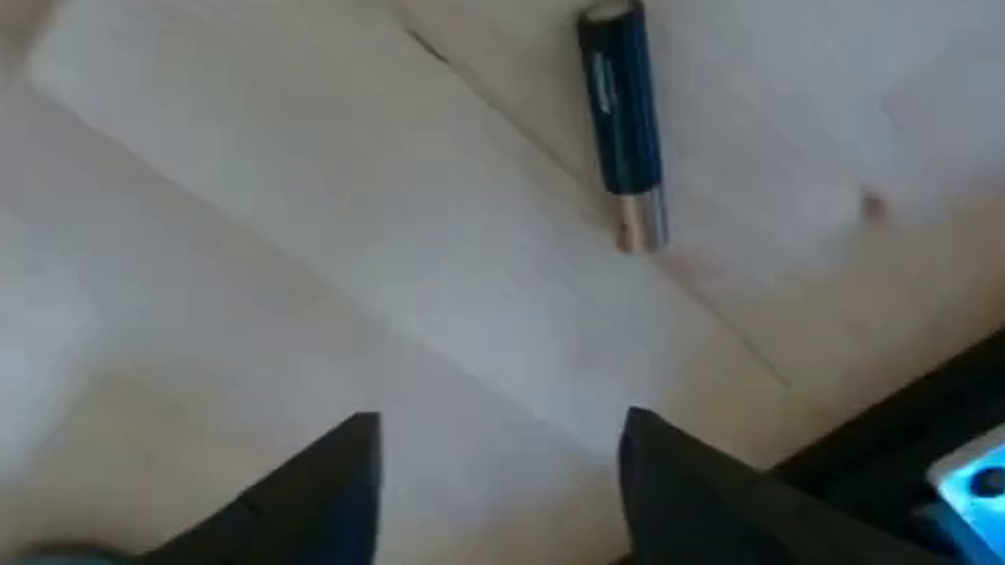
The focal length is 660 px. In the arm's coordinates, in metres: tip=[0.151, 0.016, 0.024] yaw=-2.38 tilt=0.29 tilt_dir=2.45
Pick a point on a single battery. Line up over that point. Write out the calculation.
Single battery: pixel (622, 123)
Spot straight below the gripper: (485, 276)
Error right in the picture: about 0.023 m
Error up in the picture: about 0.039 m
Picture right, in the arm's axes = (cos(yaw), sin(yaw)) = (cos(-2.38), sin(-2.38)) = (-0.724, -0.690)
Picture up, in the arm's axes = (-sin(yaw), cos(yaw)) = (0.690, -0.724)
Move = error right * picture right + error up * picture up = 0.023 * (-0.724, -0.690) + 0.039 * (0.690, -0.724) = (0.010, -0.044) m
Goal = tip + move = (0.151, 0.016) + (0.010, -0.044) = (0.161, -0.028) m
Distance to move = sqrt(0.010^2 + (-0.044)^2) = 0.045 m
Already lined up (within 0.02 m)? 0.045 >= 0.02, so no
